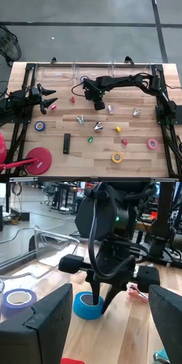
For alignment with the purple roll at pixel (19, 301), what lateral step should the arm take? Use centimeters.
15 centimetres left
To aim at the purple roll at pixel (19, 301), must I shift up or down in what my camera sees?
down
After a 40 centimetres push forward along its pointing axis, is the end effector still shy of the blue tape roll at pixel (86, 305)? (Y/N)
N
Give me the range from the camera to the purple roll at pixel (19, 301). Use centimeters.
33 centimetres
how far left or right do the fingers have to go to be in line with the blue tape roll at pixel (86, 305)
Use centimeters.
3 centimetres left
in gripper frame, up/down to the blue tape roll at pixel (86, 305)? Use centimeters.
14 centimetres down
